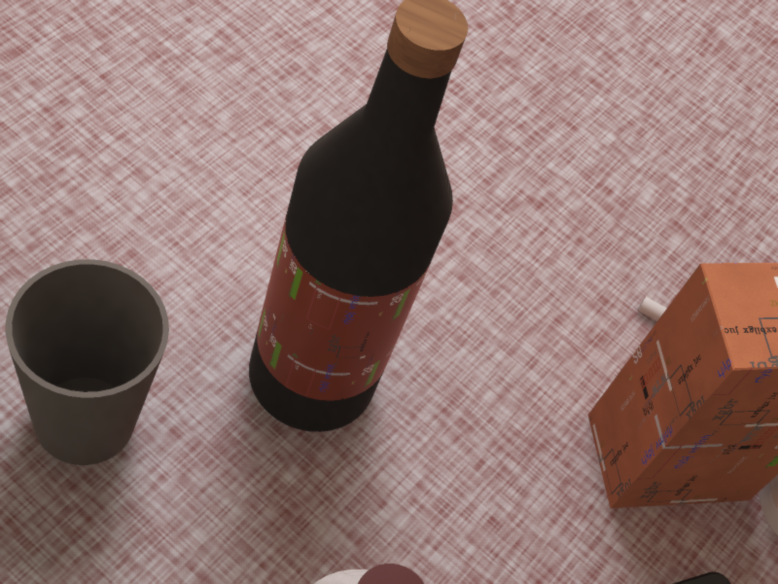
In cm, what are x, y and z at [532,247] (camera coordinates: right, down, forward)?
(9.4, -2.9, 87.0)

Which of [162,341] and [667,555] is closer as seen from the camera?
[162,341]

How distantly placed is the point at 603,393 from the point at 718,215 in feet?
0.656

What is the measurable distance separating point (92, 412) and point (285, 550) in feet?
0.461

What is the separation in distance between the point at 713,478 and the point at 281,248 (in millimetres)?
288

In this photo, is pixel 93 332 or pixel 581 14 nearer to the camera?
pixel 93 332

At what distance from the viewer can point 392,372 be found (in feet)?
2.618

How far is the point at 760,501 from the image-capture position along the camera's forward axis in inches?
31.66

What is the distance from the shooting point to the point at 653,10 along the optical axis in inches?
39.90

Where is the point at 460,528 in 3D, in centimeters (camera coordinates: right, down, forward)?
(4.0, 13.4, 75.4)

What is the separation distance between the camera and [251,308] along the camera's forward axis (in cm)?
80.1

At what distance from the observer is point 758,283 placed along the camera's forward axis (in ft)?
2.193

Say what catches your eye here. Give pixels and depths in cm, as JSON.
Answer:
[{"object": "box", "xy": [697, 396], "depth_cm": 67.3}]

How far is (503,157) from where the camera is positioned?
0.905 metres

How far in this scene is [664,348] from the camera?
70.8cm

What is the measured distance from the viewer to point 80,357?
0.734 meters

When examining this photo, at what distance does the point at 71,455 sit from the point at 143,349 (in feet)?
0.229

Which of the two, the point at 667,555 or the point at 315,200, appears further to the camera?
the point at 667,555
